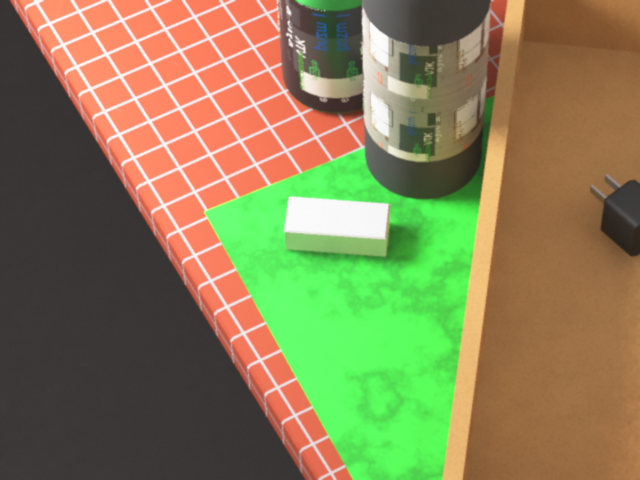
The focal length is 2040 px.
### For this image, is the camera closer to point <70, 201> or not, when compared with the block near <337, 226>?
no

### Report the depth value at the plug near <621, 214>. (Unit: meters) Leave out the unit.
1.25

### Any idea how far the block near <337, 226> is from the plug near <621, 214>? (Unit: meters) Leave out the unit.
0.17

